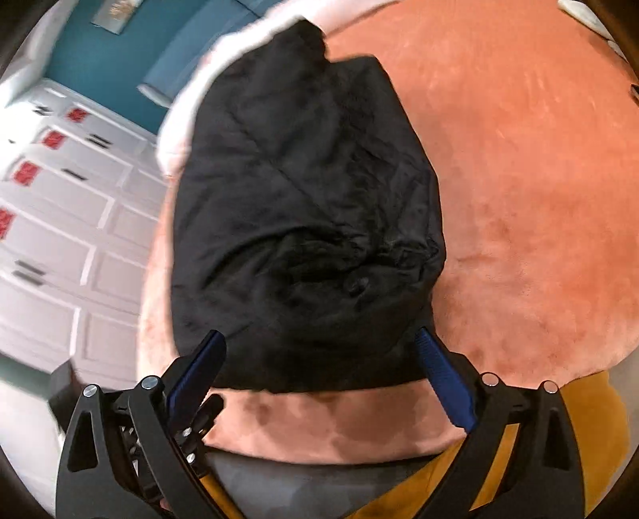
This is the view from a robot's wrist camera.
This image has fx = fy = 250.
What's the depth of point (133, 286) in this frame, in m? From the viewpoint of this photo, point (133, 286) is 1.201m away.
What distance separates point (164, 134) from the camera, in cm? The z-distance from the camera to point (164, 134) is 92.6cm.
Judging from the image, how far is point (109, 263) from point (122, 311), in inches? The actual distance between point (109, 263) and point (122, 311) is close to 12.2in.
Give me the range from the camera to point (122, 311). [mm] The distance from the camera to point (122, 311) is 1069mm.
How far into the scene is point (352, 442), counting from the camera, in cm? From the viewpoint of this photo, point (352, 442) is 19.2cm away.
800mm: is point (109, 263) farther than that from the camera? Yes.
